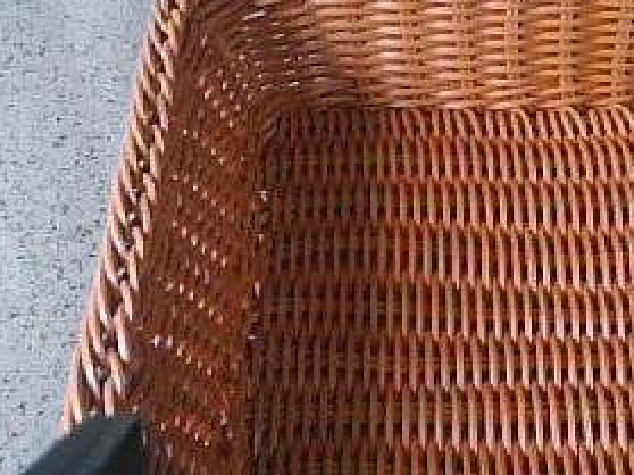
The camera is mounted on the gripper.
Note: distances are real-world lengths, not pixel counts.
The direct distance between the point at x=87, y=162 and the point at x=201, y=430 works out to 0.15 meters.
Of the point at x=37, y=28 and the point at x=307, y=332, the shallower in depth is the point at x=307, y=332.
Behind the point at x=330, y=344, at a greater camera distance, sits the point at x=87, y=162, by 0.08 meters.
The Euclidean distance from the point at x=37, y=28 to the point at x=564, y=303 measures 0.27 meters.
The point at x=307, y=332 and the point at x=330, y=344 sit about 0.01 meters from each other.
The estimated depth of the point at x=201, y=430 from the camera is 0.34 meters.
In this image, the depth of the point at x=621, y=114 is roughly 0.43 meters.
